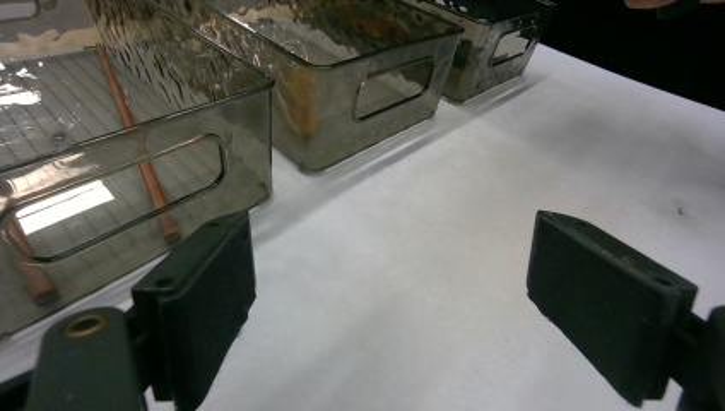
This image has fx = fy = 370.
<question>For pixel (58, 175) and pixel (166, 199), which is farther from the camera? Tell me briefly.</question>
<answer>Farther: pixel (166, 199)</answer>
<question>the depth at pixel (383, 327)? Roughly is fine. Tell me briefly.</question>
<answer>I'd say 180 millimeters.</answer>
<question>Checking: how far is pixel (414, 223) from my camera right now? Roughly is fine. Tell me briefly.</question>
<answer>It's about 235 millimeters away.</answer>
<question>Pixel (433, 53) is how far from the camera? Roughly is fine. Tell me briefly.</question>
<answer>About 270 millimeters from the camera.</answer>
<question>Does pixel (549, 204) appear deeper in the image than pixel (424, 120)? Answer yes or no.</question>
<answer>no</answer>
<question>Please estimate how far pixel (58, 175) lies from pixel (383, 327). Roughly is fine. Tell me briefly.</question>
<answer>Looks like 145 millimeters.</answer>
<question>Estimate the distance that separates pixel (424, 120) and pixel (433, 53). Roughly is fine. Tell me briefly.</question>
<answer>69 millimeters or so.</answer>
